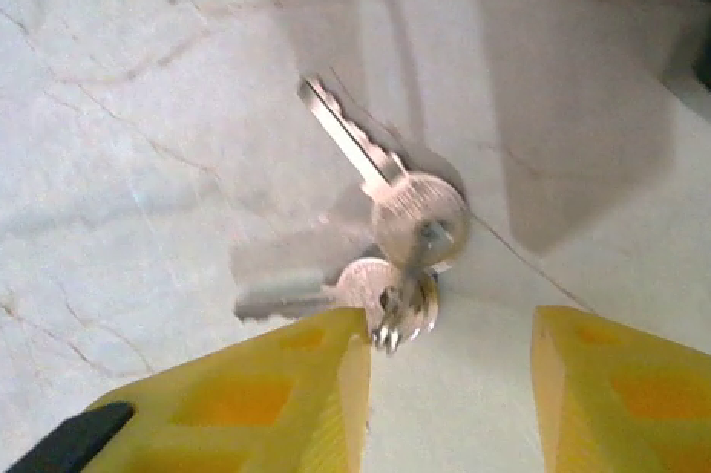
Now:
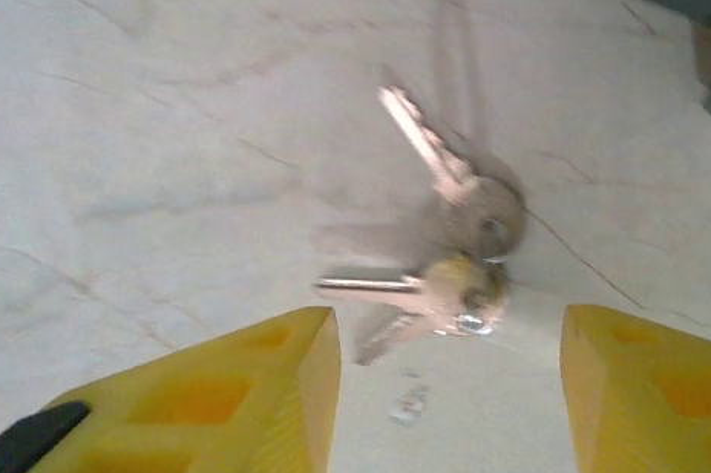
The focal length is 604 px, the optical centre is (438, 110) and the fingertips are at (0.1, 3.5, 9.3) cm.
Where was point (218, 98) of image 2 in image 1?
[123, 97]
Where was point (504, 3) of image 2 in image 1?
out of view
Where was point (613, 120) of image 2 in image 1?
[559, 102]
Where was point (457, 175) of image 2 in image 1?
[386, 173]
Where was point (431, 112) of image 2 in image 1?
[351, 102]
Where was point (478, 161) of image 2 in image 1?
[410, 156]
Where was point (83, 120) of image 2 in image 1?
out of view
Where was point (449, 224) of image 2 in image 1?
[381, 229]
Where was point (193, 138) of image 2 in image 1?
[102, 142]
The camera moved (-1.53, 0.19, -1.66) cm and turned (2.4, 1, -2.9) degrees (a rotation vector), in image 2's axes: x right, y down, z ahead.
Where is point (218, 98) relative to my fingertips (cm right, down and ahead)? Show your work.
Match in image 1: (123, 97)
Lens distortion: small
Corrected for the turn = (123, 97) rotated by (-2.4, -1, 2.9) degrees = (110, 106)
Parallax in x = 110 - 218 = -108 px
Pixels from centre = 110 - 438 = -328 px
Depth = (focal length · move right - pixels from centre · move ahead) / parallax = (604 · (-1.53) - (-328) · (-1.66)) / (-108) = (-924.12 - 544.48) / (-108) = -1468.6 / (-108) = 13.6 cm
Right of the camera = (x - centre x) · depth / focal length = (218 - 438) · 13.6 / 604 = -5.0 cm
Down from the camera = (y - centre y) · depth / focal length = (98 - 110) · 13.6 / 604 = -0.3 cm
From the fingertips = (right, down, depth) - fingertips = (-5.0, -0.3, 13.6) - (0.1, 3.5, 9.3) = (-5.1, -3.8, 4.3) cm
Would closing now pinch that exact spot? no
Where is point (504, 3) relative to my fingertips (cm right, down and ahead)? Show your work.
Match in image 1: out of view, so can't triangulate
Estimated depth ≈ 11.4 cm
Right of the camera = (x - centre x) · depth / focal length = (504 - 438) · 11.4 / 604 = 1.2 cm
Down from the camera = (y - centre y) · depth / focal length = (3 - 110) · 11.4 / 604 = -2.0 cm
From the fingertips = (right, down, depth) - fingertips = (1.2, -2.0, 11.4) - (0.1, 3.5, 9.3) = (1.1, -5.5, 2.1) cm
Would closing now pinch that exact spot? no
